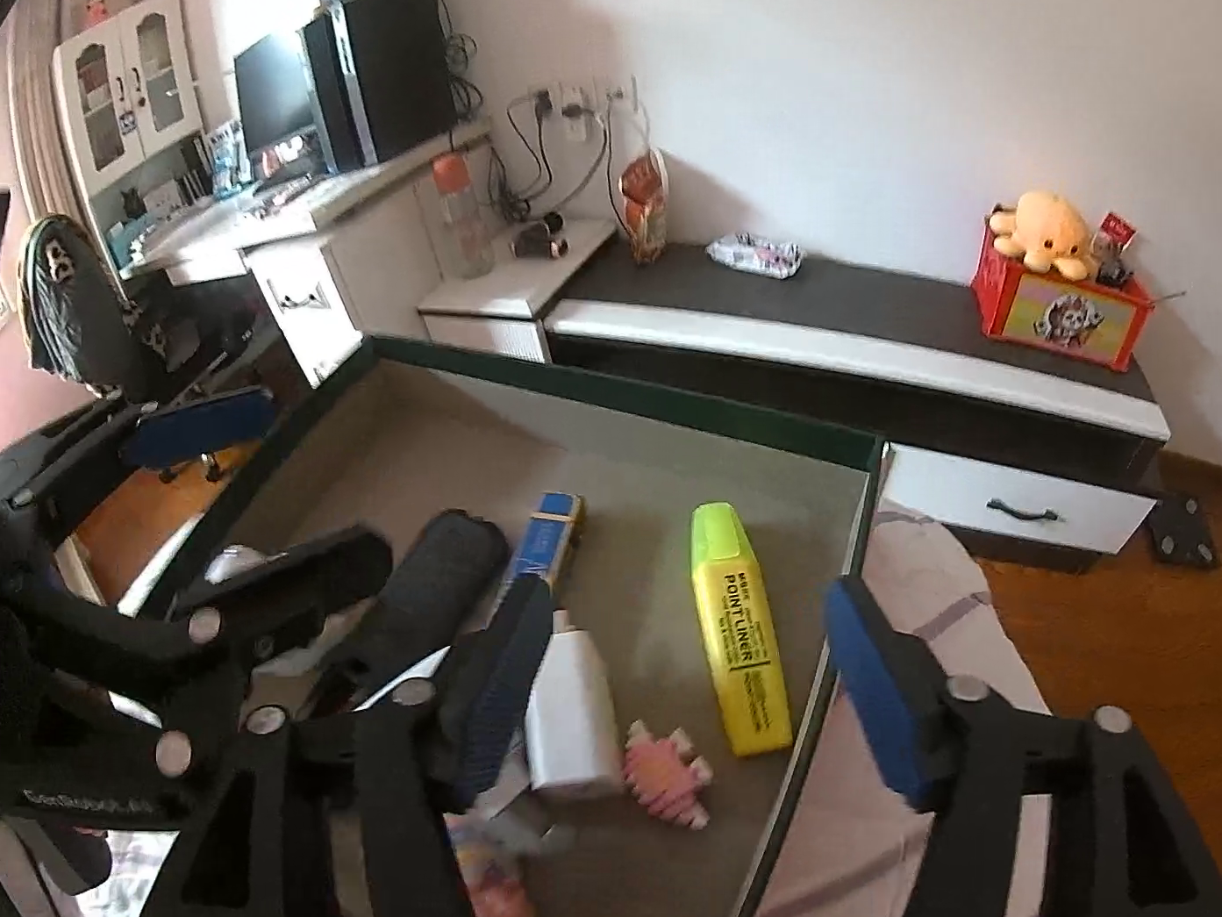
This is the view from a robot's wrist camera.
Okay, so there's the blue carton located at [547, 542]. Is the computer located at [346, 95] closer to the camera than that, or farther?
Farther.
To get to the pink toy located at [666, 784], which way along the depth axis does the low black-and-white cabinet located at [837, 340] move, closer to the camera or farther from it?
Closer.
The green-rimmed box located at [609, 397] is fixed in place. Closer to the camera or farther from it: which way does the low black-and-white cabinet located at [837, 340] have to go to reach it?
Closer.
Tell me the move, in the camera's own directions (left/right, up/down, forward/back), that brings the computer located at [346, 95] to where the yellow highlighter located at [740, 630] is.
Right: 0.672m, then down: 0.746m, then back: 0.531m.
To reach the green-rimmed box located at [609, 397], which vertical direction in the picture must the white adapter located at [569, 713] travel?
Up.
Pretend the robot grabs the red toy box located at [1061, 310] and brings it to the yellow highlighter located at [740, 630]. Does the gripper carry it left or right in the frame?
Left.
